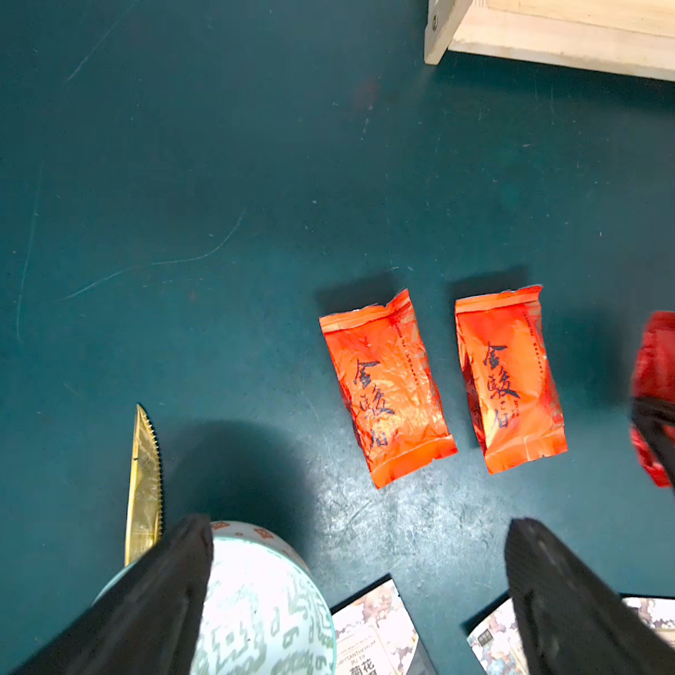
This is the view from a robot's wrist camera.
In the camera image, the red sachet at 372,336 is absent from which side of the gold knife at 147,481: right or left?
left
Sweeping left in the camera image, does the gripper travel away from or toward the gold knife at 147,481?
toward
